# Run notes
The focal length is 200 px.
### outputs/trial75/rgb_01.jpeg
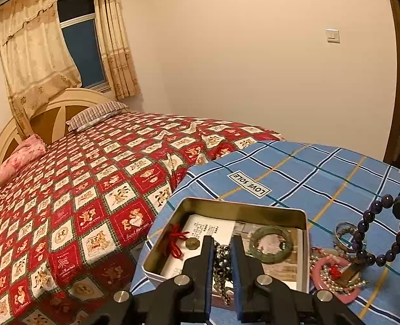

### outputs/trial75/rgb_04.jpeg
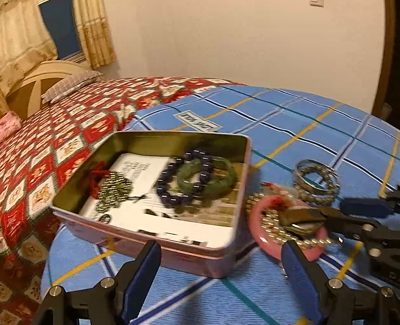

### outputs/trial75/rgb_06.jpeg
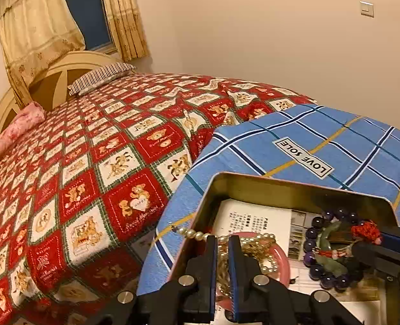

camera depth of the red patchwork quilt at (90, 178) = 33cm
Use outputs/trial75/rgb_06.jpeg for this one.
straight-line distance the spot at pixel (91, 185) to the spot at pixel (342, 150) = 44cm
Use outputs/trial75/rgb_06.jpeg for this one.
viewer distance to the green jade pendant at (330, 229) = 15cm
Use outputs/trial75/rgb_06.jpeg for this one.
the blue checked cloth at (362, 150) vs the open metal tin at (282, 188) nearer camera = The open metal tin
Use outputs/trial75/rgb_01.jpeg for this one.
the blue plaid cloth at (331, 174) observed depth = 37cm
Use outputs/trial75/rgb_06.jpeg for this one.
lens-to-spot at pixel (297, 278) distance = 14cm
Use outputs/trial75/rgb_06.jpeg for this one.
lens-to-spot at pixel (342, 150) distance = 27cm
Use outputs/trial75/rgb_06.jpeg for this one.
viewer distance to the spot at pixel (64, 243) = 23cm
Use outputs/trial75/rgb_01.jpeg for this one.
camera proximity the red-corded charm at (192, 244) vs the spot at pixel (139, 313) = The spot at pixel (139, 313)
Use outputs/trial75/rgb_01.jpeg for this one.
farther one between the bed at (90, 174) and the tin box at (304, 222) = The bed
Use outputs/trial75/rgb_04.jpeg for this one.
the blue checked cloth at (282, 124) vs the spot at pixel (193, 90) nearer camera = The blue checked cloth at (282, 124)
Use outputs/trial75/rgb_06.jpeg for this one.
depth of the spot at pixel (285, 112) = 37cm
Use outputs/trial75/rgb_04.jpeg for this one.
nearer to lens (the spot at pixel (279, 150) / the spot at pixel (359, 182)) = The spot at pixel (359, 182)
